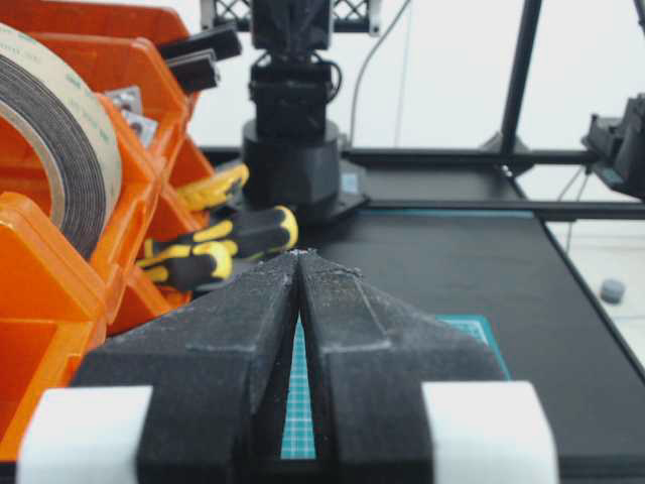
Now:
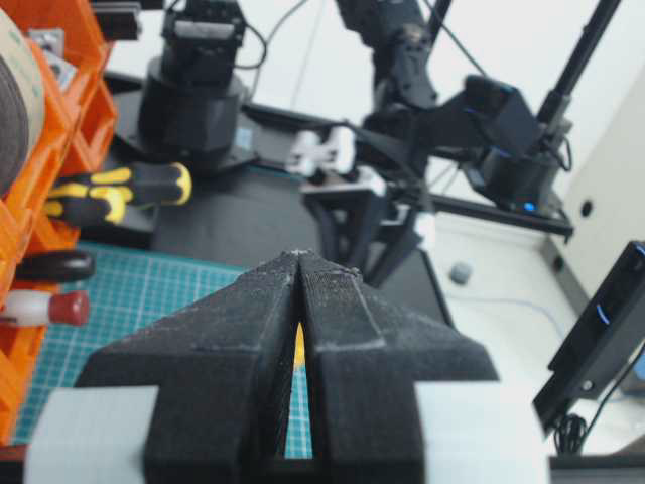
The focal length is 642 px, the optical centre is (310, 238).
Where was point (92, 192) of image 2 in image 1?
[195, 249]
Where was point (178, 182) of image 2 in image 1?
[282, 224]
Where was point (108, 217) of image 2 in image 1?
[215, 273]
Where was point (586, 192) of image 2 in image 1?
out of view
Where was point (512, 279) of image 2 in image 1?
out of view
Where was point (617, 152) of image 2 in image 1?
out of view
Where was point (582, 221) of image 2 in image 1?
out of view
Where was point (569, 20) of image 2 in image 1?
out of view
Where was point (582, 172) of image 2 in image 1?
out of view
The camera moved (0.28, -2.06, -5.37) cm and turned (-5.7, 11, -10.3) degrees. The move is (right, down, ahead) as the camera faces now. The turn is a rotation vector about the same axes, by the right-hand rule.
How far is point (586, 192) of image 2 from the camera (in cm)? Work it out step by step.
In image 1: out of view, so can't triangulate
Depth ~ 206.5 cm
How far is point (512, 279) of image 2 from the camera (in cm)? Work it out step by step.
In image 1: out of view, so can't triangulate
Depth ~ 205.0 cm
